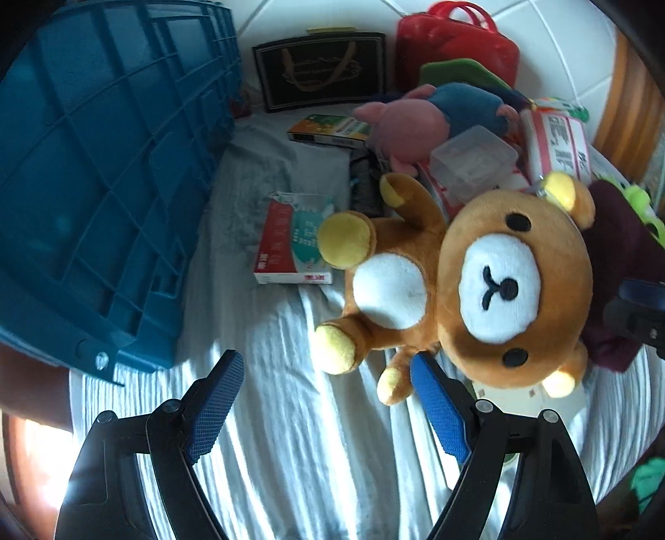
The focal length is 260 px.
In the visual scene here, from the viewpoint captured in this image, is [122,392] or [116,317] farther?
[122,392]

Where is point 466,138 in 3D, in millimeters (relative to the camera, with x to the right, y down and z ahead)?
(136, -144, 195)

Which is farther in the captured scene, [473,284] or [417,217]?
[417,217]

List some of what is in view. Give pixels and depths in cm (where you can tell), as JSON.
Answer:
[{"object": "blue crate", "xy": [104, 187]}, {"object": "medicine box", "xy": [291, 241], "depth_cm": 23.5}, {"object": "clear plastic case", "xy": [474, 162]}, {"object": "white striped cloth", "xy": [291, 436], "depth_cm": 16.8}, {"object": "brown plush bear", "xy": [470, 274], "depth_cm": 9.7}]

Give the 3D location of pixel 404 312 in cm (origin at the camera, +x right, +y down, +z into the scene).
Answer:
(4.3, 1.6, 13.9)

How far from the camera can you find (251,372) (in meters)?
0.198

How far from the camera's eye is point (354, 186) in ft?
0.872

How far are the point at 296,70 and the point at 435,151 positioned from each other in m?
0.411

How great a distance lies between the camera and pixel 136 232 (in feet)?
0.382

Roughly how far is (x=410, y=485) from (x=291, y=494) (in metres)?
0.087

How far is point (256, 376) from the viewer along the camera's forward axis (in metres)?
0.196

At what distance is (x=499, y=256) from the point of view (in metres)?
0.089

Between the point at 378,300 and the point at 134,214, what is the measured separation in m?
0.152

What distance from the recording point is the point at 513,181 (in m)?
0.199

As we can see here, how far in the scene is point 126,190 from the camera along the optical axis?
10.4 centimetres

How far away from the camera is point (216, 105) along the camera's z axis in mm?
220

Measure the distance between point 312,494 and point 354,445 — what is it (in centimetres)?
5.2

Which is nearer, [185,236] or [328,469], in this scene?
[328,469]
